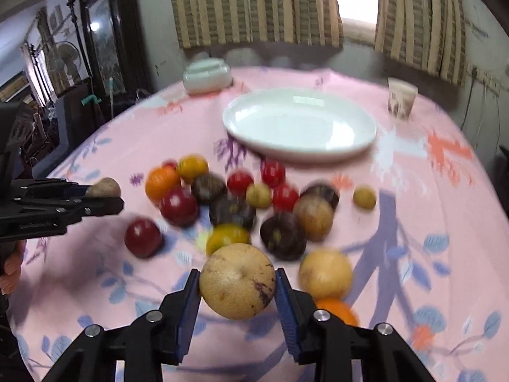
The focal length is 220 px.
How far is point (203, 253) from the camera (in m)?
0.201
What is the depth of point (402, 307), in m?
0.139
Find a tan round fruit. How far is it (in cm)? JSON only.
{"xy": [237, 283], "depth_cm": 10.3}
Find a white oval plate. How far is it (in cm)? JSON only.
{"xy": [286, 124], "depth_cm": 33.8}
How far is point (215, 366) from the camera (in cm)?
13.4
